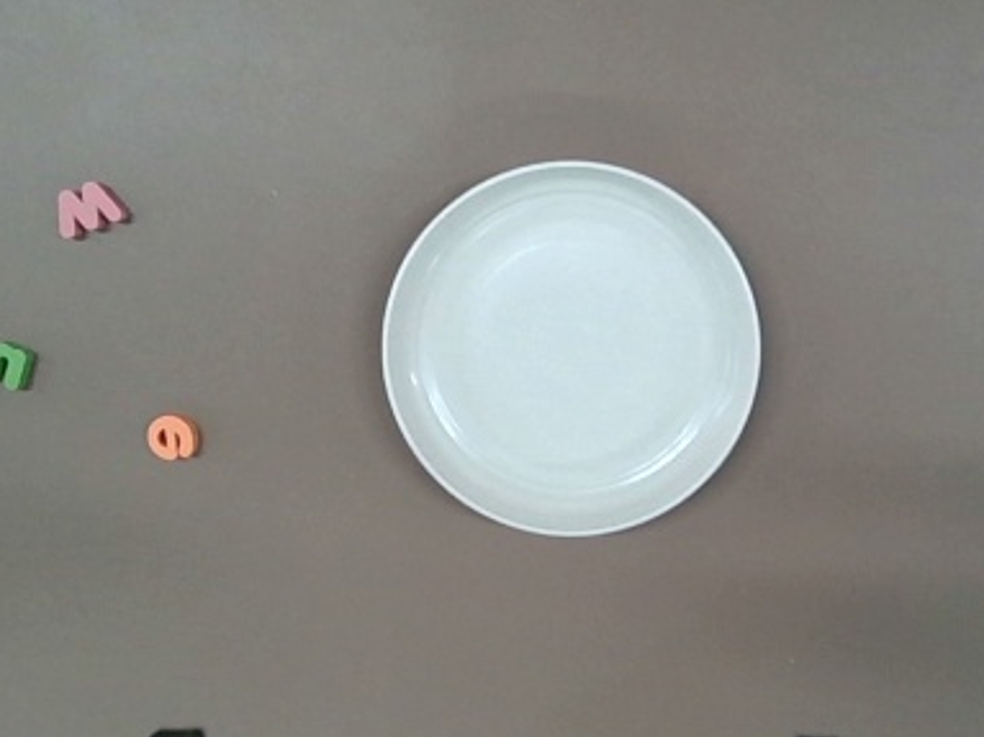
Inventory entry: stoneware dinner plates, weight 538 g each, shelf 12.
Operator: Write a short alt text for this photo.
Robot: A round plate and three colourful letter shapes lie on a plain brownish-grey surface, seen from above.
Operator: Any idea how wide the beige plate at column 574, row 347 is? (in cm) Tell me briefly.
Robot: 20.0 centimeters
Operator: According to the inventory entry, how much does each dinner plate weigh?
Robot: Each dinner plate is listed at 538 g.
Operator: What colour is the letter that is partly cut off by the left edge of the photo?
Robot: Green
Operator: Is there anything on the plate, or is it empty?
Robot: The plate is empty.
